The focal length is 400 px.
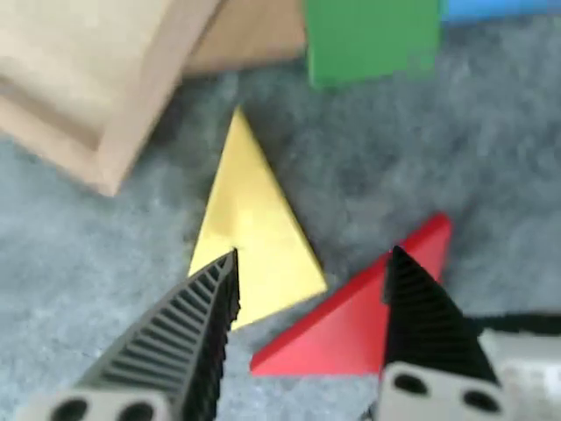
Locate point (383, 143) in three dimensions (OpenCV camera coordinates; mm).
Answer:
(32, -18, 116)

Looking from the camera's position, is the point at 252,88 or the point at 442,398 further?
the point at 252,88

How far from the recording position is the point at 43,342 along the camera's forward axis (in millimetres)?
152

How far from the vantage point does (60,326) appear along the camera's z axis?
0.483 ft

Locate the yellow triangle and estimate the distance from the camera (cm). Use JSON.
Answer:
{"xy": [254, 238], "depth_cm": 12.8}

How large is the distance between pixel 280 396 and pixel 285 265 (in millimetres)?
67

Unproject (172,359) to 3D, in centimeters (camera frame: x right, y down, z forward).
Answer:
(-2.1, 3.2, 8.3)

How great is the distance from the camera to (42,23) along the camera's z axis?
96mm

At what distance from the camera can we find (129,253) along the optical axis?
0.432 ft

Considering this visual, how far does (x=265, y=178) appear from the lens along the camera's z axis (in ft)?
0.387

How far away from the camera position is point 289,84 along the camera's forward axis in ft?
0.351

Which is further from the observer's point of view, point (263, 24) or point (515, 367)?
point (515, 367)

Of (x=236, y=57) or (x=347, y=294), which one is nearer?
(x=236, y=57)

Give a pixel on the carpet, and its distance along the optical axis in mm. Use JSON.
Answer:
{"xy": [421, 175], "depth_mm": 122}

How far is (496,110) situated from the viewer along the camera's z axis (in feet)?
0.374

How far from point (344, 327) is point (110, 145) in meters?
0.100

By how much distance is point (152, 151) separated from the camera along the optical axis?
4.50 inches

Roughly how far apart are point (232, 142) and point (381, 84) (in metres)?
0.044

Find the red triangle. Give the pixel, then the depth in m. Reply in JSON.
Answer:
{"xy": [351, 324], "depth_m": 0.146}
